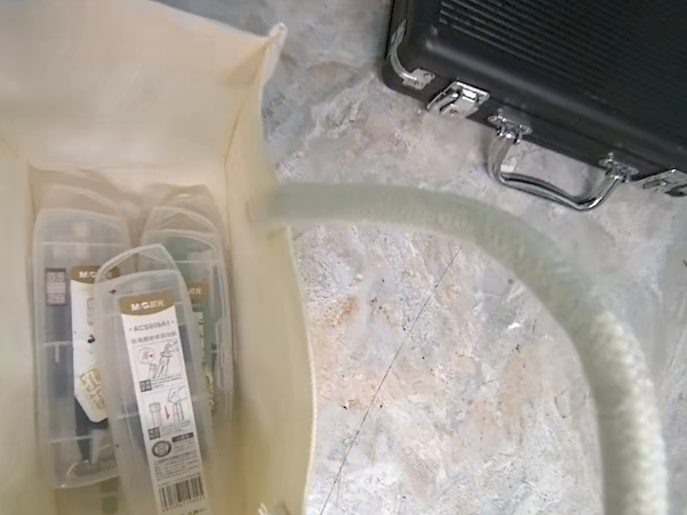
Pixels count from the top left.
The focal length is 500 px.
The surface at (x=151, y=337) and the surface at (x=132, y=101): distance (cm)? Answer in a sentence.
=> That's roughly 10.4 cm.
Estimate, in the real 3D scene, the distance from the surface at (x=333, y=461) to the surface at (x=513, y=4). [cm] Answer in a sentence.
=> They're about 31.5 cm apart.
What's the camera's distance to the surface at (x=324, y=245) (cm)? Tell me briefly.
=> Close to 34.9 cm.
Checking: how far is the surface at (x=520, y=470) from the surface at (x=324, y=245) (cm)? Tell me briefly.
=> Straight line: 22.3 cm.
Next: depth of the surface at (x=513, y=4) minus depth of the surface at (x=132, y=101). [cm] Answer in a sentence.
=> The surface at (x=513, y=4) is 13.0 cm farther back.
